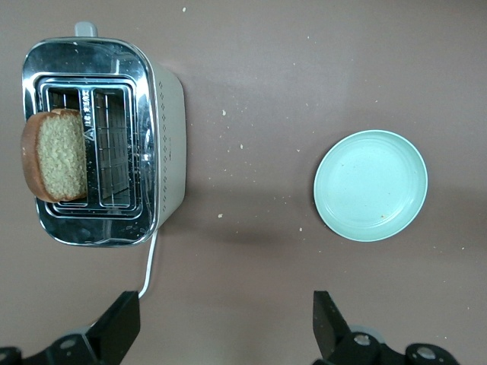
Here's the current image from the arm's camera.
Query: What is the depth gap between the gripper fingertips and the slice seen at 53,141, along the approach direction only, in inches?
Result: Counting only the direction the gripper points, the slice seen at 53,141 is ahead of the jaw tips by 6.4 in.
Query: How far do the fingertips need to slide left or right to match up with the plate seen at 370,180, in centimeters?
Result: The TCP must translate sideways to align with the plate seen at 370,180, by 23.1 cm to the right.
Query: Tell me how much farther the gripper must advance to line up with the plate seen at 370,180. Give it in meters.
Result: The remaining forward travel before the fingers are even with the plate seen at 370,180 is 0.362 m.
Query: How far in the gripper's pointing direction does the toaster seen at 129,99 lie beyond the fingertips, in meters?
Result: Measured along the approach axis, the fingertips are short of the toaster seen at 129,99 by 0.179 m.
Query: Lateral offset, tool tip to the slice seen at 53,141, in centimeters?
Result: Measured sideways from the fingers, the position of the slice seen at 53,141 is 19.8 cm to the left.
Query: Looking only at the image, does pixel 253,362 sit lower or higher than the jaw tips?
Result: Pixel 253,362 is lower in the image.
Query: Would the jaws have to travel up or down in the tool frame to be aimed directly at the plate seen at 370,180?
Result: In the tool frame, pointing straight at the plate seen at 370,180 requires the gripper to move up.
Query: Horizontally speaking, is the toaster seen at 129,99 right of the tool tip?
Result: no
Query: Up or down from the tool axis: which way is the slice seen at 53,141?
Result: To aim directly at the slice seen at 53,141, the end effector must shift, in its own frame, up.
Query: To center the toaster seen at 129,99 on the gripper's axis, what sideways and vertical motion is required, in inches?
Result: To center the toaster seen at 129,99 on the tool axis, the gripper moves 4.8 in to the left and 5.7 in up.
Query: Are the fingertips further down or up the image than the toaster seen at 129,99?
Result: The fingertips are further down in the image.
